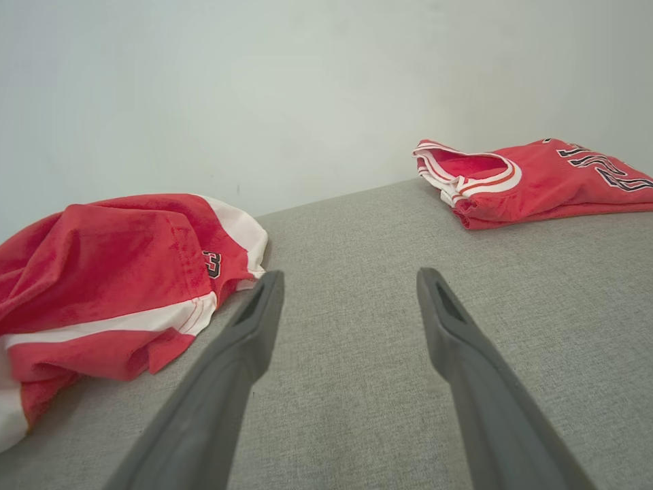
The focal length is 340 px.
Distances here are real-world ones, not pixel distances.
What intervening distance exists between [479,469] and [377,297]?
0.182m

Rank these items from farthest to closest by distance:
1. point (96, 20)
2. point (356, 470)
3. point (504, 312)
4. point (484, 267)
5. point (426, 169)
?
point (96, 20) → point (426, 169) → point (484, 267) → point (504, 312) → point (356, 470)

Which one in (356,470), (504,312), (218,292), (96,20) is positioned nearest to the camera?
(356,470)

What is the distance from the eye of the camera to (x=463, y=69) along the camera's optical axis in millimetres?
544

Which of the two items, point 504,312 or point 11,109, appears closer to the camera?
point 504,312

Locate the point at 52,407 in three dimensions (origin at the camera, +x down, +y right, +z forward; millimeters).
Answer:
(108, -183, 226)

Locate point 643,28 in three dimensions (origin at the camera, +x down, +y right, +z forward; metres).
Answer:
(-0.370, 0.533, 0.510)

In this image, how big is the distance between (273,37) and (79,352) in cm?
49.8

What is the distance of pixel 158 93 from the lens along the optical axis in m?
0.558

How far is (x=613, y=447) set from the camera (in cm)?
12.5

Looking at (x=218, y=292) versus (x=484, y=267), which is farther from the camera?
(x=218, y=292)

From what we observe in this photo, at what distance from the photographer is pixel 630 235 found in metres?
0.235

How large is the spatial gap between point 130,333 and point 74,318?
0.041 m

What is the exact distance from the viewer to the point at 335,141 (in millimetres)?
588

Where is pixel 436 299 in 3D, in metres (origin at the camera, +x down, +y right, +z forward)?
(0.015, 0.031, 0.090)

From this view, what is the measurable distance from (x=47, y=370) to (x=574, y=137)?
2.567 ft

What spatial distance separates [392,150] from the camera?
595mm

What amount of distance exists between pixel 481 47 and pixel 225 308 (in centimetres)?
56.0

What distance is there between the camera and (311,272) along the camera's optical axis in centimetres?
28.6

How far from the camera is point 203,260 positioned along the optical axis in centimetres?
29.4

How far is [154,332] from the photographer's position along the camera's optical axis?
9.05 inches

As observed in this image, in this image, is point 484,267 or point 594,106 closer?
point 484,267

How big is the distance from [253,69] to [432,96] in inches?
11.45
